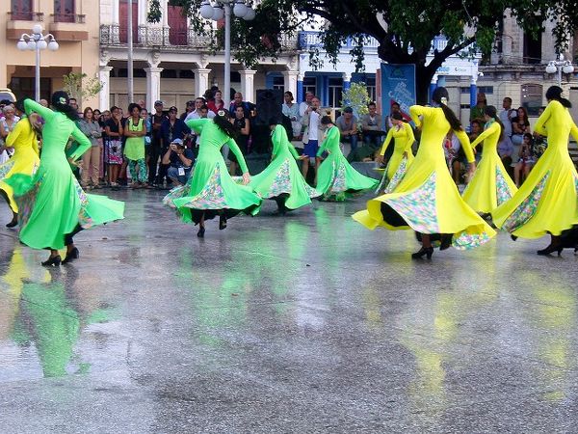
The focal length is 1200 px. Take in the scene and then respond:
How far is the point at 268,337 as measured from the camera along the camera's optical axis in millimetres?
7640

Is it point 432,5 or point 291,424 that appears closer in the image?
point 291,424

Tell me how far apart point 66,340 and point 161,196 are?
12.7 meters

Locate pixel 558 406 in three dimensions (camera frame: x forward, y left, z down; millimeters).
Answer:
(6021, -1349, 948)

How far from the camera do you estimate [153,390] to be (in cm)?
624

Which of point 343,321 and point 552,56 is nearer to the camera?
point 343,321

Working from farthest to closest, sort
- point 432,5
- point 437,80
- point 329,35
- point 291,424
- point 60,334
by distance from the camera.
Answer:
point 437,80 > point 329,35 > point 432,5 > point 60,334 > point 291,424

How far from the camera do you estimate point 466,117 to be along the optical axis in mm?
56336

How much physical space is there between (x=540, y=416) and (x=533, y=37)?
17038 mm

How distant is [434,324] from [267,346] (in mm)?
1378

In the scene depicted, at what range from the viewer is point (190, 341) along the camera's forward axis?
7465 millimetres

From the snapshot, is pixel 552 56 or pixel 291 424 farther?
pixel 552 56

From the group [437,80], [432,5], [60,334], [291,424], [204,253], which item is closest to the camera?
[291,424]

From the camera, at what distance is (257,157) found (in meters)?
22.1

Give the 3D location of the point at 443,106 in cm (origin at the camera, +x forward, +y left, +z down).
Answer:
(1150, -148, -106)

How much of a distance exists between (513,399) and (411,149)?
42.9ft

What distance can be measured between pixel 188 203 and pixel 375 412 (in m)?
7.59

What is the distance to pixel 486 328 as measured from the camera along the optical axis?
802cm

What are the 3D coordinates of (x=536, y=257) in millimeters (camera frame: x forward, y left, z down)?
(11993, -2466, 399)

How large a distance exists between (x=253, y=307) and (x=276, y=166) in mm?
7636

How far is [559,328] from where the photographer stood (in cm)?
807

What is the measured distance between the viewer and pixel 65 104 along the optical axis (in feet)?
35.7

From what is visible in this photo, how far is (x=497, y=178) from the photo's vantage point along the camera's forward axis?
49.0 ft
